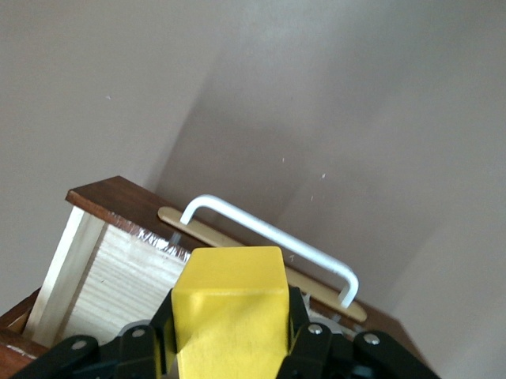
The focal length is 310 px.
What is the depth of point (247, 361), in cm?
13.1
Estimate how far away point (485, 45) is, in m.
0.345
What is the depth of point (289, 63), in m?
0.364
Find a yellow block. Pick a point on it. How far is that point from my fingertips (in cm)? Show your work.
Where the fingertips would meet: pixel (234, 302), depth: about 16.4 cm
Yellow block: pixel (231, 305), depth: about 12.7 cm
Ahead = object depth - fingertip depth = 12.7 - 16.4 = -3.7 cm
Right of the fingertips: about 0.1 cm
Down from the fingertips: about -1.2 cm
Distance = sqrt(ahead^2 + right^2 + down^2) = sqrt((-3.7)^2 + 0.1^2 + (-1.2)^2) = 3.9 cm
